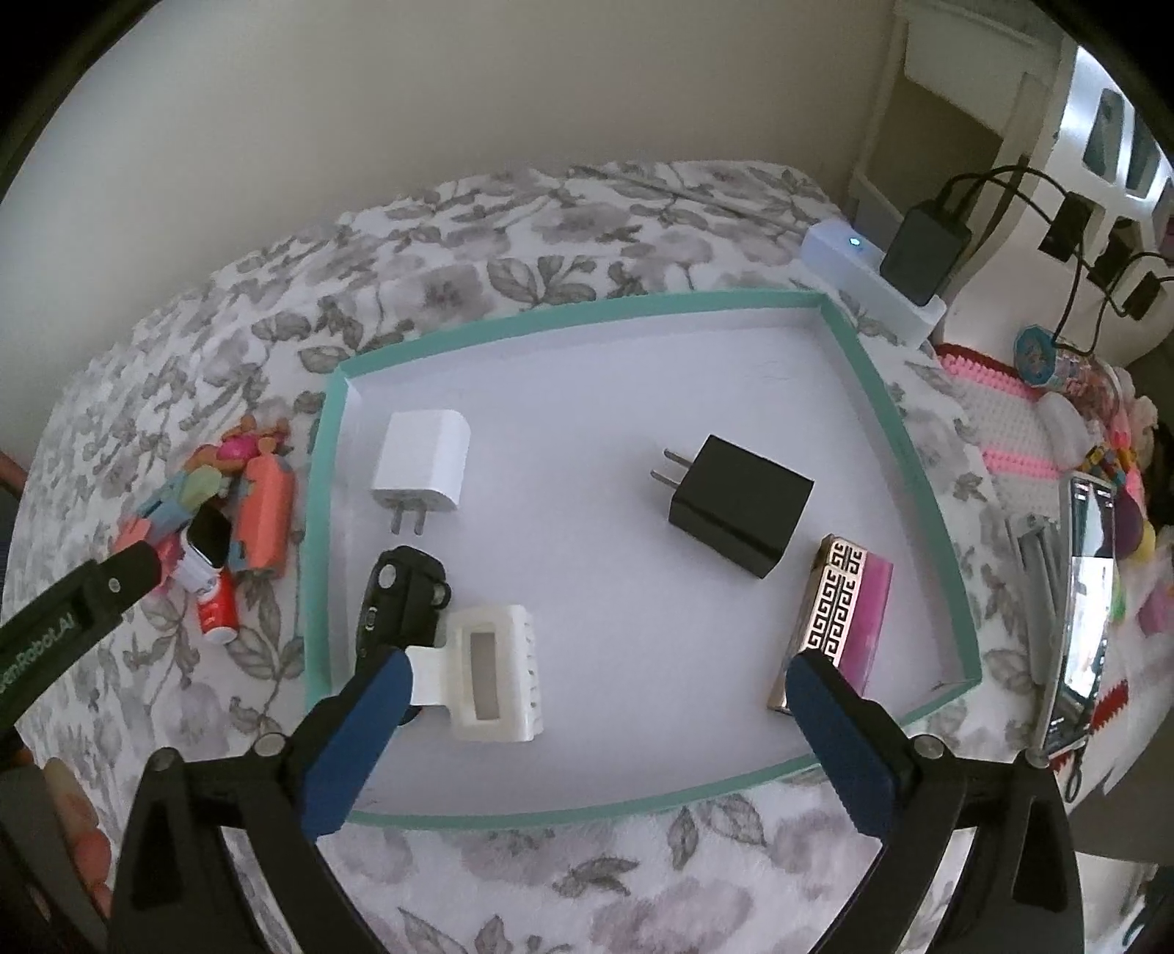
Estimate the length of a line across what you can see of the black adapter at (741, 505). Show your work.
Physical size ~ 5.0 cm
Edge pixels: (684, 474), (792, 533)
Apparent size = sqrt((792 - 684)**2 + (533 - 474)**2) = 123 px
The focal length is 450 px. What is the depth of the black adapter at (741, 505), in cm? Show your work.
Depth = focal length * physical size / apparent size = 450 * 5.0 / 123 = 18.3 cm
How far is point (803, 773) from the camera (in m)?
0.16
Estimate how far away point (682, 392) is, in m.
0.23
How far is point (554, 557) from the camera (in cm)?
20.0
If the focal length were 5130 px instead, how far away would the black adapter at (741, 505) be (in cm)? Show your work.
Depth = focal length * physical size / apparent size = 5130 * 5.0 / 123 = 208.5 cm
